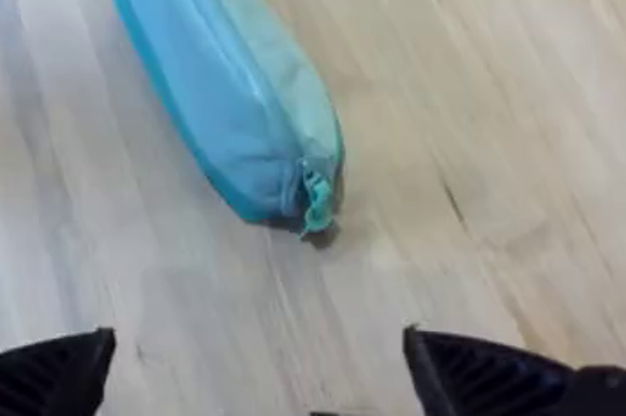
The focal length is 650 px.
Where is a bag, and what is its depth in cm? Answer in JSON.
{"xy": [231, 94], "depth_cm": 34.5}
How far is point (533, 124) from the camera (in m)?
0.40
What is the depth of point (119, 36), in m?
0.46
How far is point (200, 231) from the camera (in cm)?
41.0
